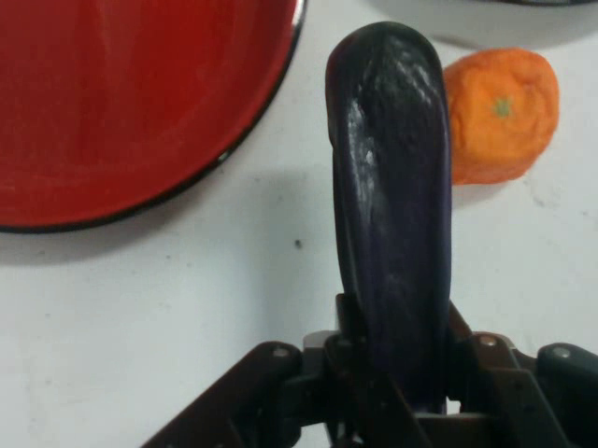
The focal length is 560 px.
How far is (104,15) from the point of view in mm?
284

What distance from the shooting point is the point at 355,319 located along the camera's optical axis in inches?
6.03

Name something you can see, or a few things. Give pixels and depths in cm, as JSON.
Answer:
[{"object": "red plate", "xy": [139, 104], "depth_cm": 28.2}, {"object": "orange fruit", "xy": [505, 112], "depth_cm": 23.8}]

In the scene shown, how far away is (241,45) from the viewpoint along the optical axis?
0.916 ft

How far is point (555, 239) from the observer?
0.29 m

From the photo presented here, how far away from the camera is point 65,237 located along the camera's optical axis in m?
0.28

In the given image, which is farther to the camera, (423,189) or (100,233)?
(100,233)

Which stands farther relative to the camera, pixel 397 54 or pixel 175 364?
pixel 175 364

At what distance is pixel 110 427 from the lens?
0.28 metres

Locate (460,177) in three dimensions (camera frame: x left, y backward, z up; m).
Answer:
(-0.074, -0.261, 0.021)

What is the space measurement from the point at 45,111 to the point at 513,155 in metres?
0.22

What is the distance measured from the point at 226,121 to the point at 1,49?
12.2cm

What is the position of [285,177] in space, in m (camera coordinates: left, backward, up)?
(0.007, -0.288, 0.023)

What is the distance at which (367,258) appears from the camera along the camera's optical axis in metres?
0.15

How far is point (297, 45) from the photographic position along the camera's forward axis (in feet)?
0.95

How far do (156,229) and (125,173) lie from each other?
0.03 m

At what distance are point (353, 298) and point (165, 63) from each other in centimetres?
17.8

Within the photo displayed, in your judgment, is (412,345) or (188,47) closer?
(412,345)
